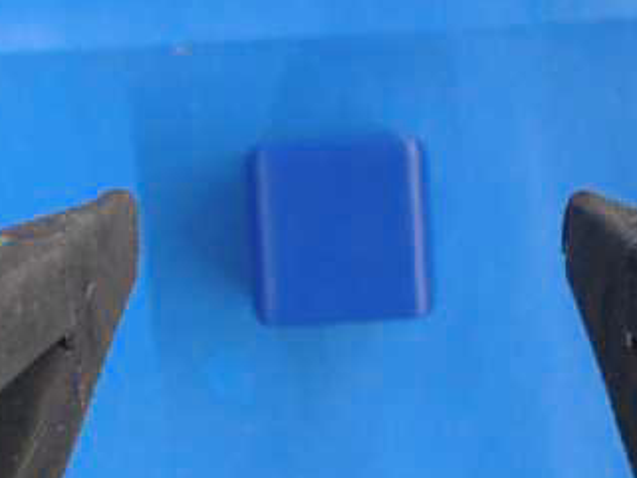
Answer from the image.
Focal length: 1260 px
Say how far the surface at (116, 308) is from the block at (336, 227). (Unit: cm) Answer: 12.5
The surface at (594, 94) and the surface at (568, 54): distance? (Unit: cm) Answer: 1.2
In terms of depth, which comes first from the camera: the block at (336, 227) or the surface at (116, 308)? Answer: surface at (116, 308)
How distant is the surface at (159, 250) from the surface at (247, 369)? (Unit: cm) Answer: 3.8
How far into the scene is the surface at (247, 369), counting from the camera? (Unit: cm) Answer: 32.5
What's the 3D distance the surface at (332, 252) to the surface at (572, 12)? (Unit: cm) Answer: 9.3
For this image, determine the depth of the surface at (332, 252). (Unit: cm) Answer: 28.1
